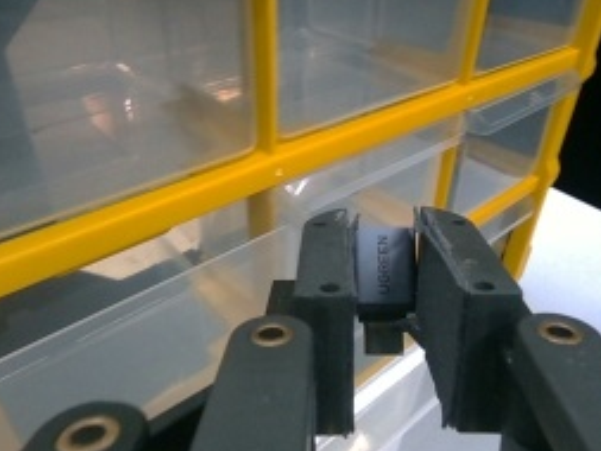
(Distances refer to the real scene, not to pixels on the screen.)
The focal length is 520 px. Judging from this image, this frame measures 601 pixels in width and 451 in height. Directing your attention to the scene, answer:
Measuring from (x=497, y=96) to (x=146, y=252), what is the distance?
0.201 m

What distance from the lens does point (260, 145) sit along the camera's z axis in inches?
7.50

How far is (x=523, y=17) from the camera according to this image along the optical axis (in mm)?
265

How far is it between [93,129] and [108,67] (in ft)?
0.060

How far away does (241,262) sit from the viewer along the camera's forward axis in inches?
7.12

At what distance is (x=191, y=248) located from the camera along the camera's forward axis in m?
0.194

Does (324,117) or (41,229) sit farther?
(324,117)

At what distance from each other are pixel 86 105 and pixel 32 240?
0.041m

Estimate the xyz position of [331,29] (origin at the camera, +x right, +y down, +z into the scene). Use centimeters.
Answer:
(1.2, -7.3, 18.9)

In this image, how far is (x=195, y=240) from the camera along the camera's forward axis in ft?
0.637

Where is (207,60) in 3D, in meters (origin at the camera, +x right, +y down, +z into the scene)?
(-0.029, -0.052, 0.165)

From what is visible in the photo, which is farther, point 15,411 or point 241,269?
point 241,269

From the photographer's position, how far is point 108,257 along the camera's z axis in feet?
0.544

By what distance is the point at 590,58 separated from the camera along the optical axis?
318 mm

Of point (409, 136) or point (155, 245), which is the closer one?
point (155, 245)

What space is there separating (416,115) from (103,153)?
139 millimetres

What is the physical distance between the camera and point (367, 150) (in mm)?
222
